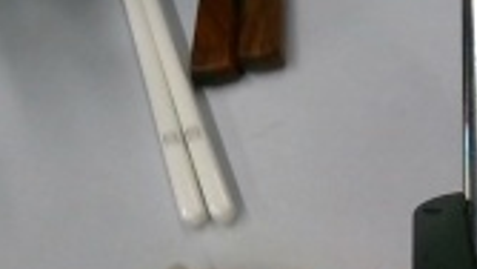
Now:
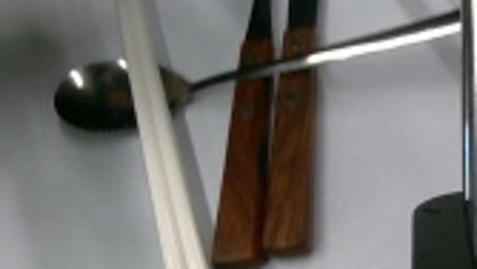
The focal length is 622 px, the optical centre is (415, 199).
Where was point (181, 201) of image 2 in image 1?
[159, 29]
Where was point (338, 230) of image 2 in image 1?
[310, 43]
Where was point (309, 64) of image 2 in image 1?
out of view
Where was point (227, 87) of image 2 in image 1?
out of view
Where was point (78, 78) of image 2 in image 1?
out of view
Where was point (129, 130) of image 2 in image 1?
out of view
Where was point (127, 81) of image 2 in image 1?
out of view
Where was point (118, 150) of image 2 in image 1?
out of view
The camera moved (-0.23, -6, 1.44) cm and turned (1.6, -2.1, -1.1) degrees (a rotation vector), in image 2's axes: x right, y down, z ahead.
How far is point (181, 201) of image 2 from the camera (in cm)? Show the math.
In image 1: (159, 29)
Lens distortion: small
Corrected for the turn = (159, 29) rotated by (-1.6, 2.1, 1.1) degrees = (190, 45)
Shift in y = 45 - 201 = -156 px
Pixels from centre = 45 - 199 = -154 px
Depth = (focal length × move down - pixels from centre × move ahead) / shift = (622 × (-6) - (-154) × 1.44) / (-156) = (-3732 - (-221.76)) / (-156) = -3510.24 / (-156) = 22.5 cm
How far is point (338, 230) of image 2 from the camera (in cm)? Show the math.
In image 1: (310, 43)
Lens distortion: small
Corrected for the turn = (310, 43) rotated by (-1.6, 2.1, 1.1) degrees = (337, 60)
Shift in y = 60 - 230 = -170 px
Pixels from centre = 60 - 199 = -139 px
Depth = (focal length × move down - pixels from centre × move ahead) / shift = (622 × (-6) - (-139) × 1.44) / (-170) = (-3732 - (-200.16)) / (-170) = -3531.84 / (-170) = 20.8 cm
